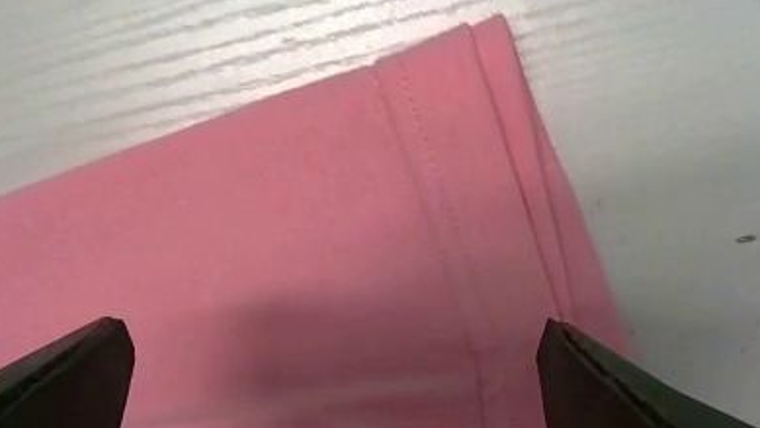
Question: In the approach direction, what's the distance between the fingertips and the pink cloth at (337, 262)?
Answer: 0.040 m or so.

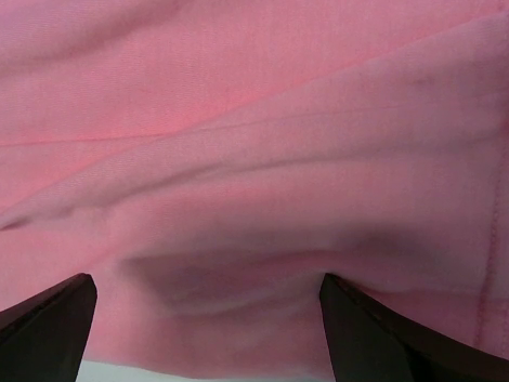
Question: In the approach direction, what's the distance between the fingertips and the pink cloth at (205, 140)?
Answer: 0.031 m or so.

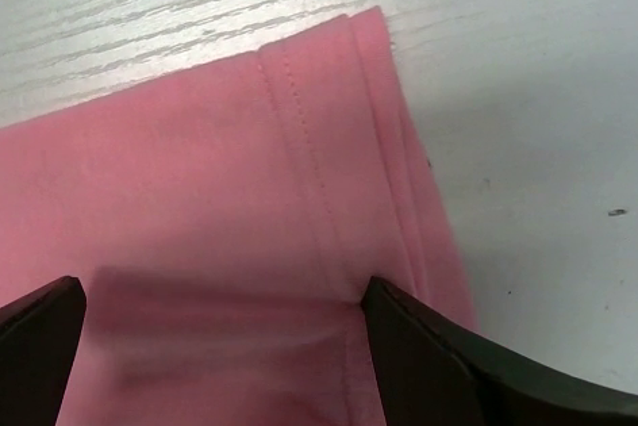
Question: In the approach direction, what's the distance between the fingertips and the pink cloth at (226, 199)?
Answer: 0.020 m or so.

